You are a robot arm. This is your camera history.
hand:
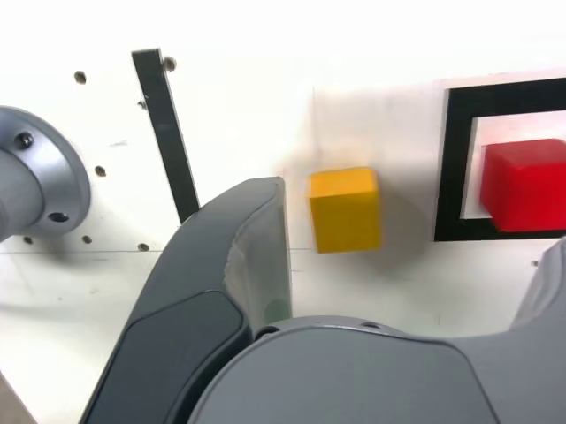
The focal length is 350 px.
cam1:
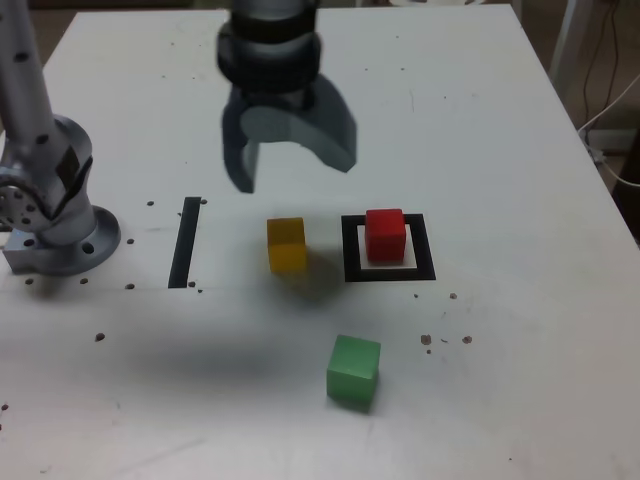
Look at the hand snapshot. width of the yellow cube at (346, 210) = 41 mm.
